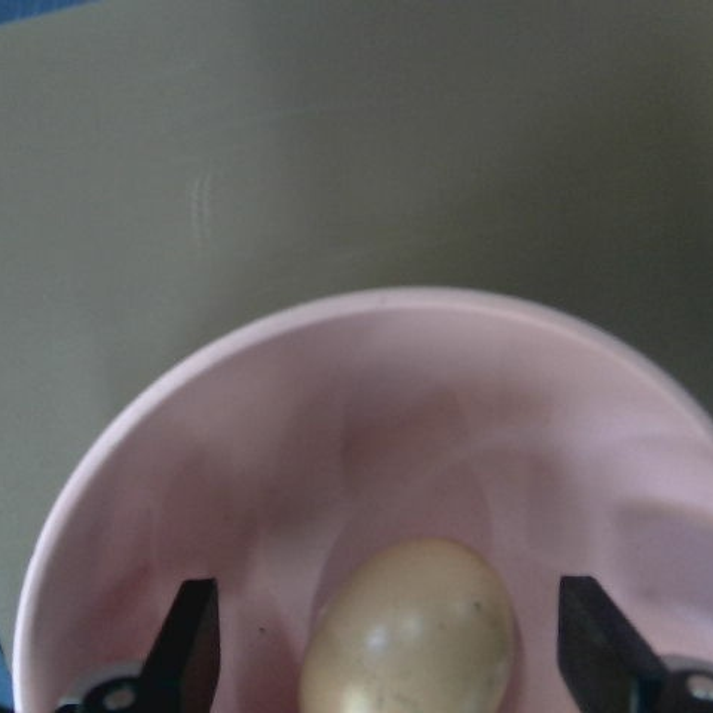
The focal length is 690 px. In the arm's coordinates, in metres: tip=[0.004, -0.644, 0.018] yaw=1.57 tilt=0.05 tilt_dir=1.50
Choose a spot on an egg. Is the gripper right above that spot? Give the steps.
Egg: at (412, 639)
Where the gripper would land: (385, 605)
Error right in the picture ≈ 0.003 m
Error up in the picture ≈ 0.001 m
Picture right, in the arm's axes = (cos(yaw), sin(yaw)) = (cos(1.57), sin(1.57)) = (0.001, 1.000)
Picture up, in the arm's axes = (-sin(yaw), cos(yaw)) = (-1.000, 0.001)
Move = error right × picture right + error up × picture up = 0.003 × (0.001, 1.000) + 0.001 × (-1.000, 0.001) = (-0.001, 0.003) m
New position = tip + move = (0.004, -0.644) + (-0.001, 0.003) = (0.003, -0.641) m
Distance to move = √((-0.001)² + 0.003²) = 0.003 m
Lined up (within 0.02 m)? 0.003 < 0.02, so yes
